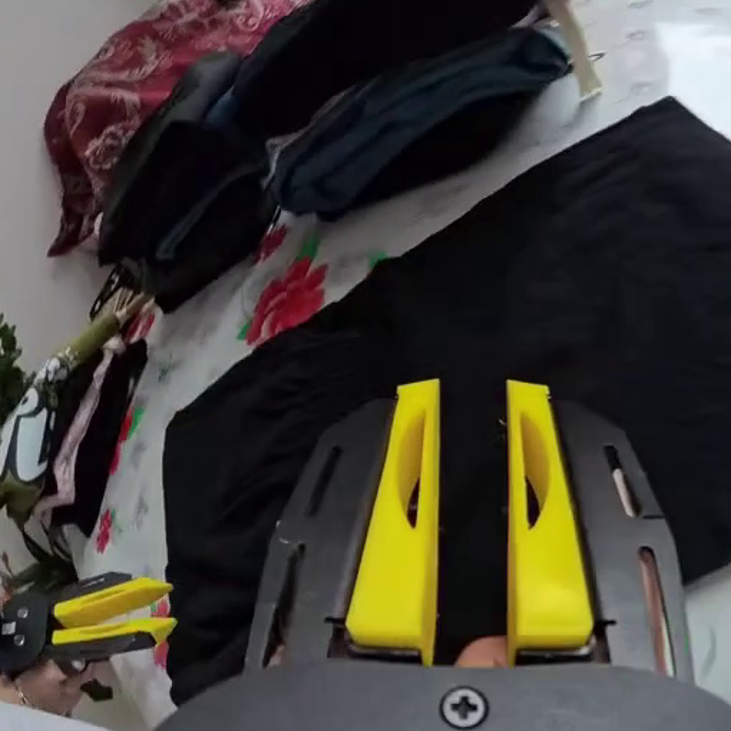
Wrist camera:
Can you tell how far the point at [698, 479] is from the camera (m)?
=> 0.136 m or so.
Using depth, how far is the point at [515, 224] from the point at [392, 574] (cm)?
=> My estimate is 27.5 cm.
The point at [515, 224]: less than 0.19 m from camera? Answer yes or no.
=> No.
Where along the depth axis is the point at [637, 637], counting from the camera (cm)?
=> Roughly 4.5 cm from the viewpoint.
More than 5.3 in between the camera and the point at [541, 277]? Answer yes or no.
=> Yes.
